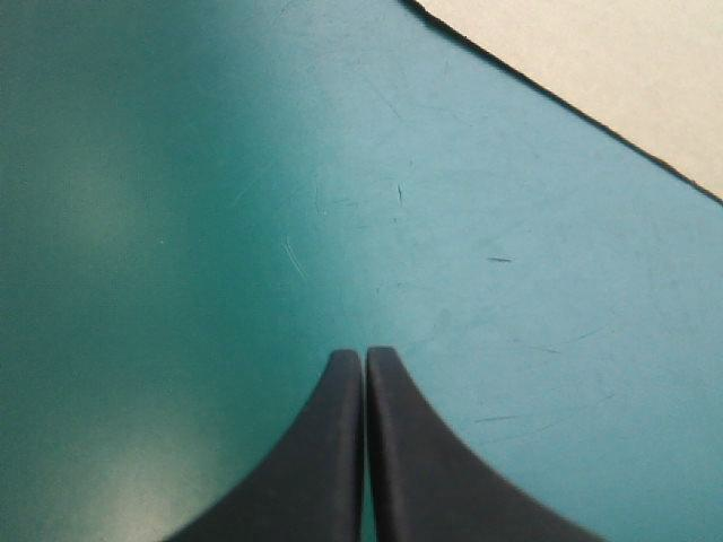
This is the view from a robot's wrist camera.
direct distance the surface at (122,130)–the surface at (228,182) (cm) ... 5.9
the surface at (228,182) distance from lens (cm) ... 25.1
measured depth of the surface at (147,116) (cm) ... 26.5
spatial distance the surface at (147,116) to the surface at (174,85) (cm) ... 2.0
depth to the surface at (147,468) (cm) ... 21.4
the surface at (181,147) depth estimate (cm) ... 25.9
